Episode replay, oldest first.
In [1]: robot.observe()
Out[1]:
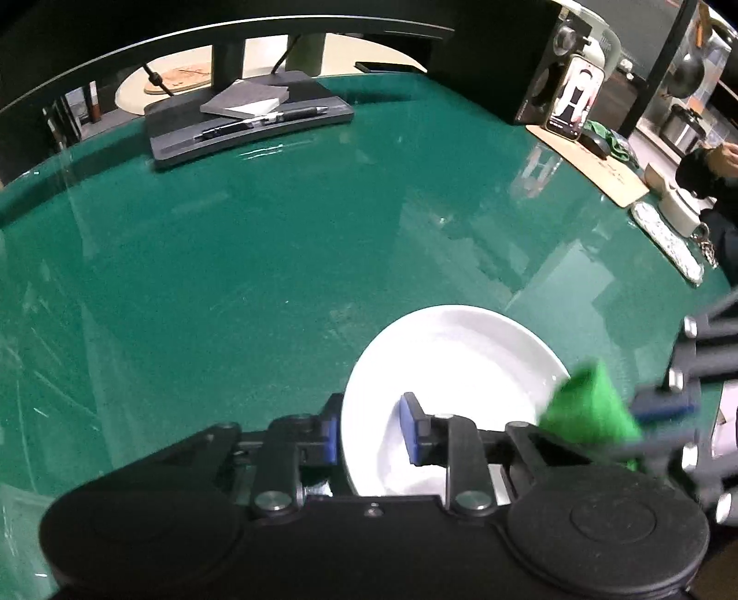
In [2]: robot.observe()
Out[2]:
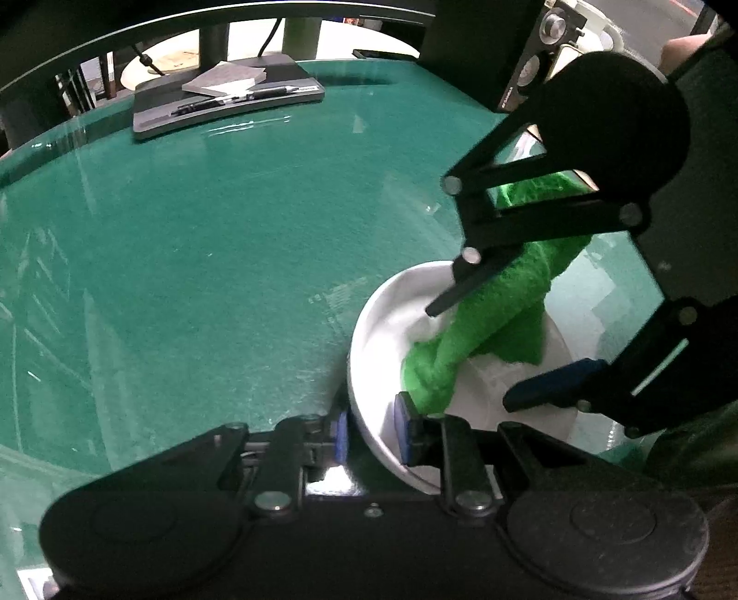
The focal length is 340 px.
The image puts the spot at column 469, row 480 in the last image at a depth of sixty-six millimetres.
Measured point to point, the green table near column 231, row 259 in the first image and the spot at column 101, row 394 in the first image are one hundred twenty millimetres apart.
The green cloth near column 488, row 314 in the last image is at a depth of one hundred forty-three millimetres.
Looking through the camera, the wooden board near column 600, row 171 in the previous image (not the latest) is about four hundred twenty-eight millimetres away.
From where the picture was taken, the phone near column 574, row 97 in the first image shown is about four hundred five millimetres away.
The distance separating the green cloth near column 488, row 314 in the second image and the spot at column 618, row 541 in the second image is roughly one hundred fourteen millimetres.
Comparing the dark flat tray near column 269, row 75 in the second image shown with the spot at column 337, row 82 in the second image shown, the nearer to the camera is the dark flat tray near column 269, row 75 in the second image shown.
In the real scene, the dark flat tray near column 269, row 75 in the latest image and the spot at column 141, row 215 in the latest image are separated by two hundred fifty-three millimetres, point to point.
